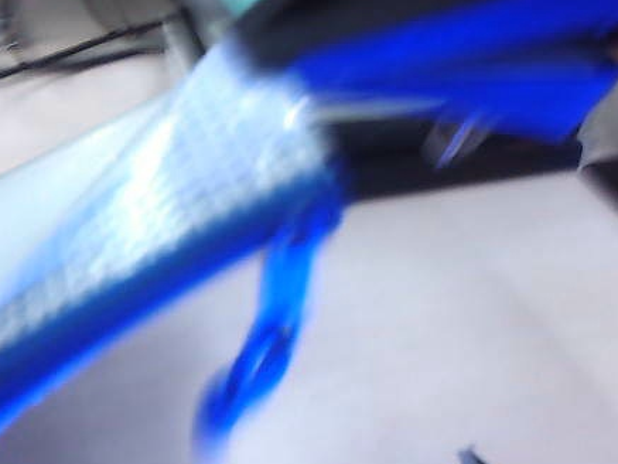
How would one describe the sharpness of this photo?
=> Heavily blurred
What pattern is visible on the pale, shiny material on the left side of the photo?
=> The material has a fine grid-like mesh pattern.
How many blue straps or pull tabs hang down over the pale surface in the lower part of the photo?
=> One
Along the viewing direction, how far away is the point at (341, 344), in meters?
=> Estimated at 0.365m.
